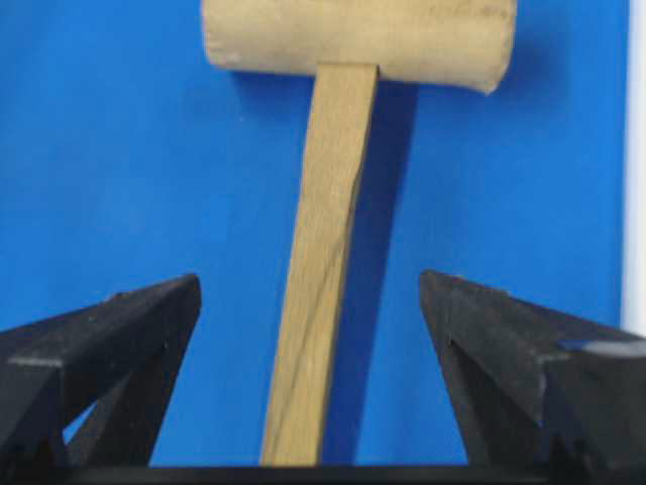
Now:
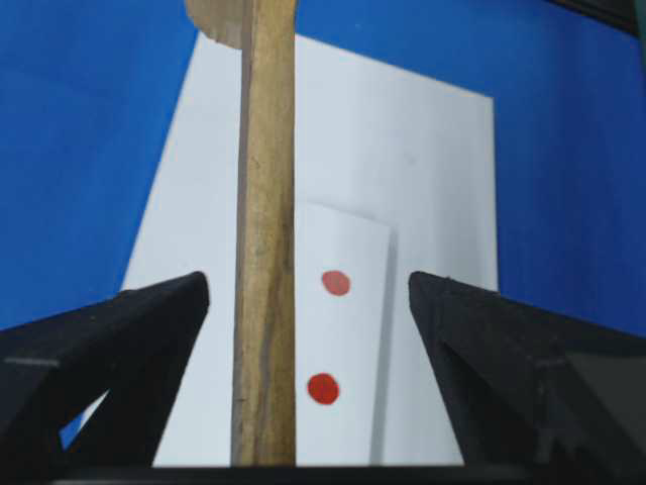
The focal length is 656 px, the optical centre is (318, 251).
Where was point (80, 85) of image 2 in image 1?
out of view
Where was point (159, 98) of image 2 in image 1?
out of view
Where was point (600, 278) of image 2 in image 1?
out of view
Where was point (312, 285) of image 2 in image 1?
out of view
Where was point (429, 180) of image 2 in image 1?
out of view
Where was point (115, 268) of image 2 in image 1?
[615, 124]
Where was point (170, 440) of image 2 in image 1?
out of view
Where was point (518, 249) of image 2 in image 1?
out of view
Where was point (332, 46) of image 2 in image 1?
out of view
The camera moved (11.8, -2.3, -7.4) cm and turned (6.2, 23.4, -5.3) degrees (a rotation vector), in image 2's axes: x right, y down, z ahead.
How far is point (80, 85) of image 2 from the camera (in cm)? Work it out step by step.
Match in image 1: out of view, so can't triangulate
Depth by eye ≈ 40.7 cm
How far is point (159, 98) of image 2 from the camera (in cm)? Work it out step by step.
Match in image 1: out of view, so can't triangulate
Depth by eye ≈ 42.0 cm
